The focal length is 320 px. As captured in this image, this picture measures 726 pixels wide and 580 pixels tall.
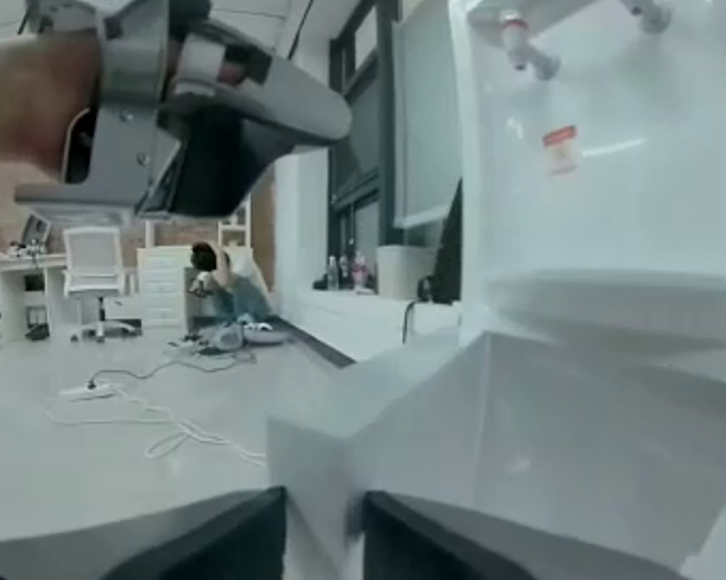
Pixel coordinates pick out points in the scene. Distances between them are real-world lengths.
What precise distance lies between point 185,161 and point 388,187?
167.7cm

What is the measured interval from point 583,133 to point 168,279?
9.494ft

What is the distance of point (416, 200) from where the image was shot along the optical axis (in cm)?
164.9

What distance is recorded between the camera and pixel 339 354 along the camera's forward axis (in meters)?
1.605

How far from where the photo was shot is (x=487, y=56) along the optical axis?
305 millimetres

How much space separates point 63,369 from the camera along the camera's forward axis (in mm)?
1286

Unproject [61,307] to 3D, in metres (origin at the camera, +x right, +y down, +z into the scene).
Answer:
(-2.734, 0.077, 2.215)

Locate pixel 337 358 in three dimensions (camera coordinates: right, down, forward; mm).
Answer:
(-130, 352, 1621)

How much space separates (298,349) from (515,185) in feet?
6.162

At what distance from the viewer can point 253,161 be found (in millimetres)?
189

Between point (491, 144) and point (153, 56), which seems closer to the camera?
point (153, 56)

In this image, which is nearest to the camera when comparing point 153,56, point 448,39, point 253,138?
point 153,56

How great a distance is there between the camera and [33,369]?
1.229 meters

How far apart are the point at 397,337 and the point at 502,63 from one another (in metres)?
0.887

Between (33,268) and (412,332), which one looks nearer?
(412,332)

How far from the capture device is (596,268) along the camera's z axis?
227 millimetres

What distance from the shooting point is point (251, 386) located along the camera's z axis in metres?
1.282

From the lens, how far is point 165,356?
1.699m

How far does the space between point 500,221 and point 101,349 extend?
2457 millimetres

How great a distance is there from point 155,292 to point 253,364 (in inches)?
58.57

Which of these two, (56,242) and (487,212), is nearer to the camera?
(487,212)

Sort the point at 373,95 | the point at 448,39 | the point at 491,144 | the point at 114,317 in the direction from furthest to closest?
1. the point at 114,317
2. the point at 373,95
3. the point at 448,39
4. the point at 491,144

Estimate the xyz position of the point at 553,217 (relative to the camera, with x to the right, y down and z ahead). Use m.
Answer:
(0.166, -0.066, 0.264)
